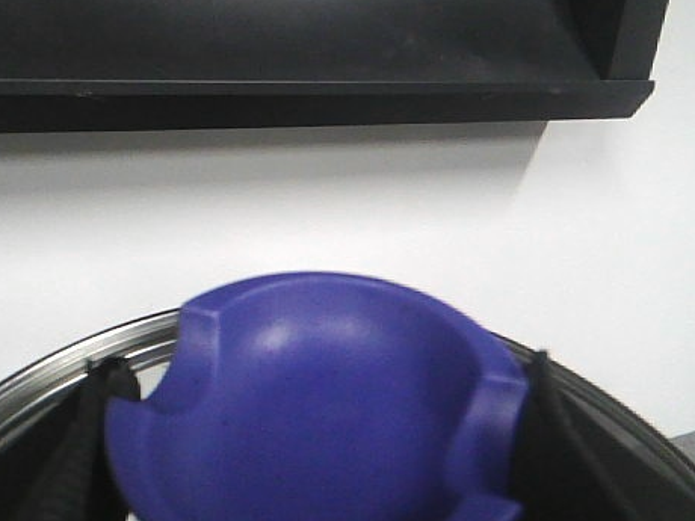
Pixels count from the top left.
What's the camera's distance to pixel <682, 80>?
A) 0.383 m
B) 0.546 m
B

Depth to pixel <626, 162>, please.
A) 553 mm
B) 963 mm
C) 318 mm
A

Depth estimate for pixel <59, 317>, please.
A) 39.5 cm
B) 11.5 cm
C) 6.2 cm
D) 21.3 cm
A

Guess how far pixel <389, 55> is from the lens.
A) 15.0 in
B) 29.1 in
A

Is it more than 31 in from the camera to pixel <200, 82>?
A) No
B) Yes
A

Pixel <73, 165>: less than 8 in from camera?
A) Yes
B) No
B

